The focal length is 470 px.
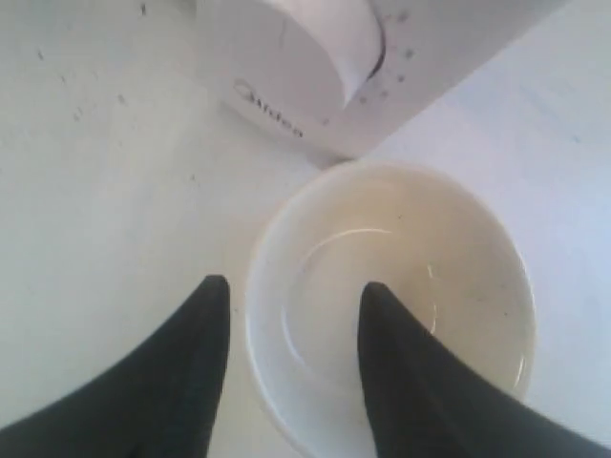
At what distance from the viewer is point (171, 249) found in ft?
0.759

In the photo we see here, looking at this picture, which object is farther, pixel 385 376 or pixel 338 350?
pixel 338 350

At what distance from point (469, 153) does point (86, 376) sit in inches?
9.03

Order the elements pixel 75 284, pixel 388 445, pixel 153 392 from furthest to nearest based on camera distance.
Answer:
pixel 75 284, pixel 388 445, pixel 153 392

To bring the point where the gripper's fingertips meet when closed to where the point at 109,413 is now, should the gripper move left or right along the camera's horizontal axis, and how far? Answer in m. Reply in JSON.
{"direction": "left", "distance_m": 0.027}

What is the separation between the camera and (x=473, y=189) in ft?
0.880

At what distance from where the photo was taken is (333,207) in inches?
9.44

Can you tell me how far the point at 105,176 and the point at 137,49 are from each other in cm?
7.3

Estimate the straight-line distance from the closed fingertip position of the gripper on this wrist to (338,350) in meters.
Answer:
0.117

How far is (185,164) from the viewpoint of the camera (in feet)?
0.796

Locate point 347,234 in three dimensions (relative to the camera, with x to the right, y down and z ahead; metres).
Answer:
(0.022, 0.013, 0.246)

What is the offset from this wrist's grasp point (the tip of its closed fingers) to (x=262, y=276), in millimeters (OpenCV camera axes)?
(-23, 0, 115)

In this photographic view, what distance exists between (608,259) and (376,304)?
0.730ft

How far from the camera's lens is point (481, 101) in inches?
11.25

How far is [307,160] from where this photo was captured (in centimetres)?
25.6

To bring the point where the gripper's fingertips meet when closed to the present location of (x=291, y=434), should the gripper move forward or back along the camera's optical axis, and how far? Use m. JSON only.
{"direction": "forward", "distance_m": 0.085}

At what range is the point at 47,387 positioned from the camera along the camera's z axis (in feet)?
0.677

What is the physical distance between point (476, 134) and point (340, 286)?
12.5cm

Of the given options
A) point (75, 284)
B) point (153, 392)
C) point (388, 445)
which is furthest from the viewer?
point (75, 284)

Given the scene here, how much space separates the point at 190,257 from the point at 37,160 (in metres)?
0.086

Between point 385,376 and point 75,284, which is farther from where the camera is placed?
point 75,284

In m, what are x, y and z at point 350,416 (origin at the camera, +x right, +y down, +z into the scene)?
(0.022, 0.096, 0.219)

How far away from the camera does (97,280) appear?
222 mm

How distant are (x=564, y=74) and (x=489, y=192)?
0.102 meters

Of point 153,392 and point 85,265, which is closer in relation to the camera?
point 153,392

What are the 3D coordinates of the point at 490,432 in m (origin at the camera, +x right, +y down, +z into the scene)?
(0.026, 0.032, 0.067)

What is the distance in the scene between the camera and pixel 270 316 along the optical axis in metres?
0.229
